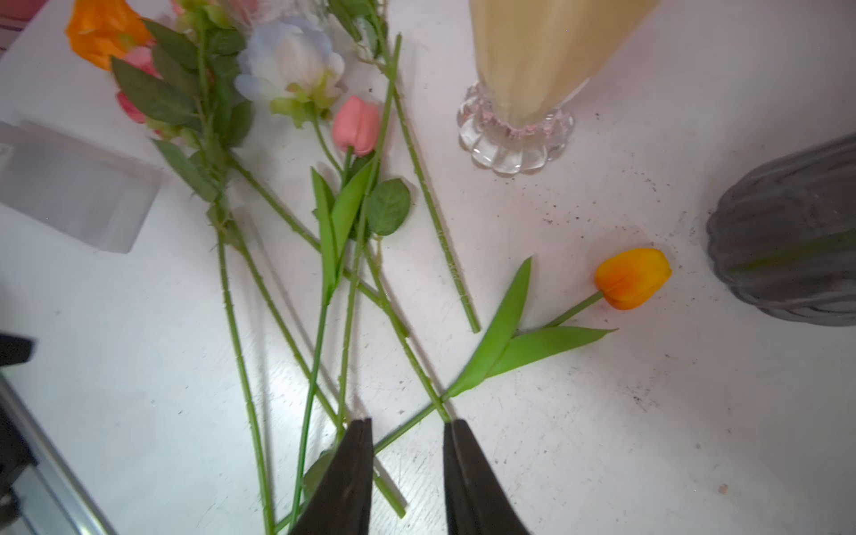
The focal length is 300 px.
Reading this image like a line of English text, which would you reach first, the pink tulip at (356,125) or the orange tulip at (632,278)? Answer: the pink tulip
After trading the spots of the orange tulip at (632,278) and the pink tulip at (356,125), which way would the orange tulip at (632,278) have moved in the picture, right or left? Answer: left
